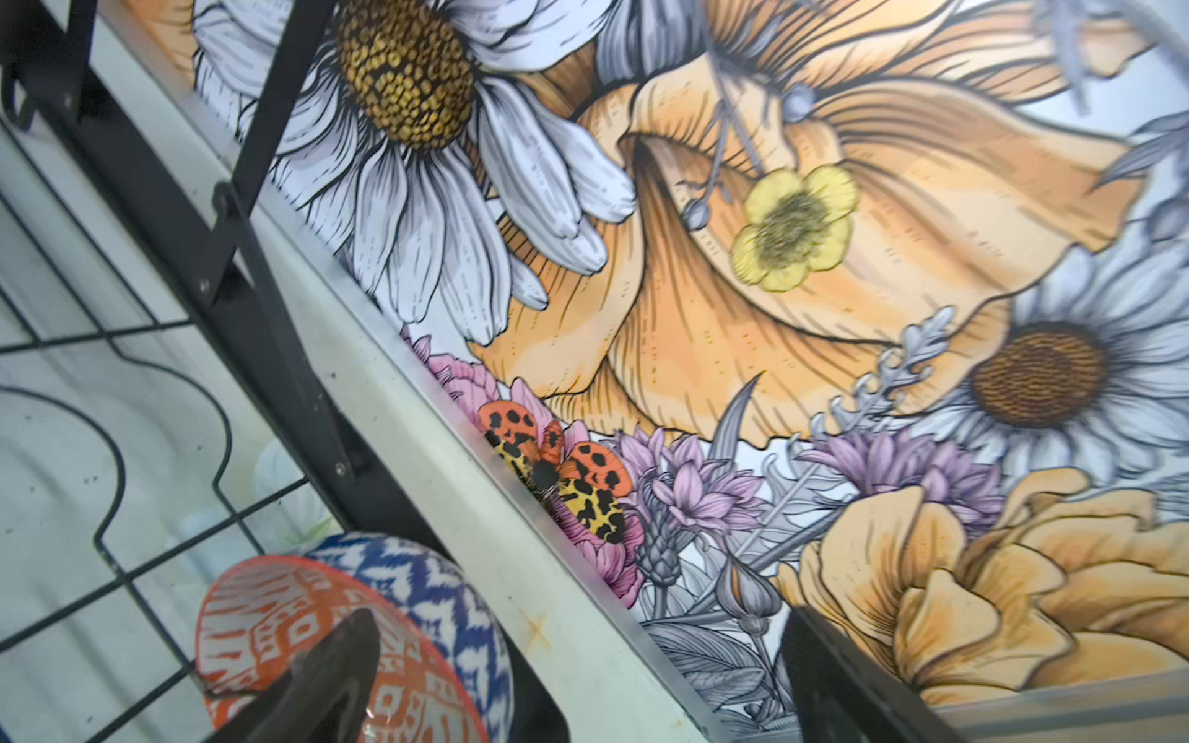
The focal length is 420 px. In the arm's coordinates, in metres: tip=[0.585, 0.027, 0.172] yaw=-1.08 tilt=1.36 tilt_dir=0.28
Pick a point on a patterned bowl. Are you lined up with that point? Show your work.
Patterned bowl: pixel (402, 568)
Where the gripper would land if lowered vertically: (468, 677)
Error right in the picture ≈ -0.023 m
Error up in the picture ≈ 0.025 m
Picture right, in the arm's axes = (cos(yaw), sin(yaw)) = (cos(-1.08), sin(-1.08)) = (0.471, -0.882)
Picture up, in the arm's axes = (-sin(yaw), cos(yaw)) = (0.882, 0.471)
Move = error right * picture right + error up * picture up = -0.023 * (0.471, -0.882) + 0.025 * (0.882, 0.471) = (0.011, 0.032) m
New position = tip + move = (0.585, 0.027) + (0.011, 0.032) = (0.596, 0.059) m
Distance to move = sqrt(0.011^2 + 0.032^2) = 0.034 m
Lined up (within 0.02 m)? 0.034 >= 0.02, so no
